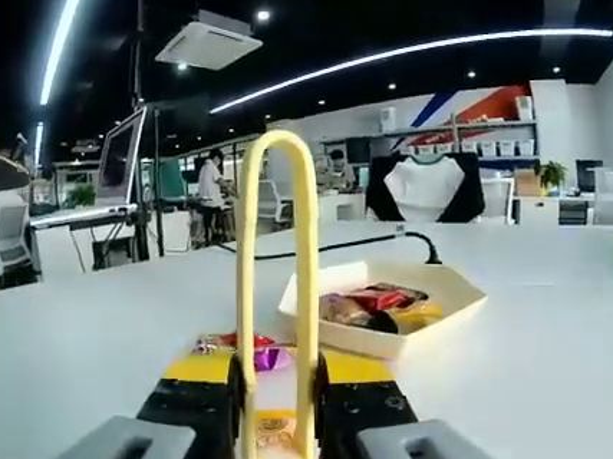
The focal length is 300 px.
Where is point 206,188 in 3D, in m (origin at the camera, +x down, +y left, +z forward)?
(-0.584, 1.434, 4.140)

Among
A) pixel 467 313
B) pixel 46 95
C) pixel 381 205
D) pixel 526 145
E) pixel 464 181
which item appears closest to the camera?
pixel 467 313

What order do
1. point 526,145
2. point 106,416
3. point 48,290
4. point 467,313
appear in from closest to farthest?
point 106,416 → point 467,313 → point 48,290 → point 526,145

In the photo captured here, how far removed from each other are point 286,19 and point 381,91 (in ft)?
9.002

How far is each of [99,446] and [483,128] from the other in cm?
514.6

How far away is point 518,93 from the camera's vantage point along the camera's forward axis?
11.901 feet

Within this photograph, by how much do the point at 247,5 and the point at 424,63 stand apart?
9.859 feet

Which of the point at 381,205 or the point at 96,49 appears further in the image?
the point at 96,49

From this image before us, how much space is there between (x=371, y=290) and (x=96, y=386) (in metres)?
0.272

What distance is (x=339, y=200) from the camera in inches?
149.04

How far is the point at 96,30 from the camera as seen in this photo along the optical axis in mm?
2142

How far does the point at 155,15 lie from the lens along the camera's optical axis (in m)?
2.261

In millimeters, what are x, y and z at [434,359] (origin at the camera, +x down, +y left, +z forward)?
(102, -102, 208)

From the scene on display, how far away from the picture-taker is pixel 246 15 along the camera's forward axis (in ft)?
8.796

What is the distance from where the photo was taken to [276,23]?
294.4 cm

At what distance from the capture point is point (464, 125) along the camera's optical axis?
4.168 m

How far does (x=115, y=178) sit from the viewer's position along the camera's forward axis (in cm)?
66.9

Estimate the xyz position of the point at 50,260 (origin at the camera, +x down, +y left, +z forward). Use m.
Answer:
(0.208, 1.514, 1.327)

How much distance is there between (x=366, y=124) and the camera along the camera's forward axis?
5.362m

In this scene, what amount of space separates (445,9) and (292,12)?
1782 millimetres

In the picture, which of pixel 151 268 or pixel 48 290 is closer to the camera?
pixel 48 290

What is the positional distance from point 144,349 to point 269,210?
369.9cm

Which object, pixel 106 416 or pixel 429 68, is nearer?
pixel 106 416
